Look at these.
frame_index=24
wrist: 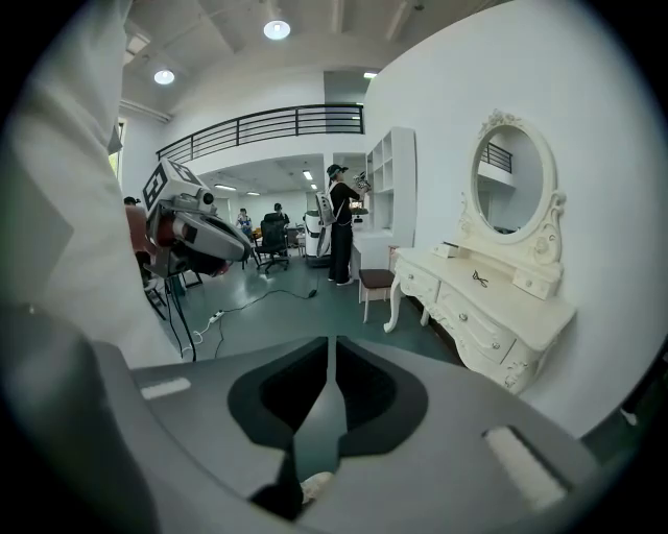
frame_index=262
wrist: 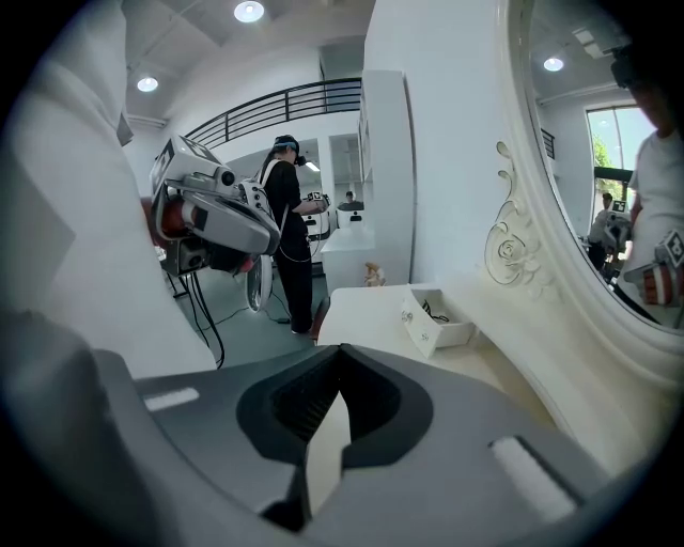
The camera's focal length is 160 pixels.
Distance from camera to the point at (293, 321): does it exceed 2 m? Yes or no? no
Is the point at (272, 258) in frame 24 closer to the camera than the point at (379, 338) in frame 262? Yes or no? no
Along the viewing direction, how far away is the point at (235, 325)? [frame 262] 1.52 m
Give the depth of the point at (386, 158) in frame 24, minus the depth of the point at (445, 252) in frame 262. 0.92 m
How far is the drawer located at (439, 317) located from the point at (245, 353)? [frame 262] 1.49 m
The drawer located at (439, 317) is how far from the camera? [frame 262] 0.36 m
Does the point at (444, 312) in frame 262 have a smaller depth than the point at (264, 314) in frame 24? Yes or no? yes
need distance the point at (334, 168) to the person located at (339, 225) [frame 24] 0.74 m
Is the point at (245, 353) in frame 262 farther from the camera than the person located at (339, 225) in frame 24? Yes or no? no
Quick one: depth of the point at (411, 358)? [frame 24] 0.07 m
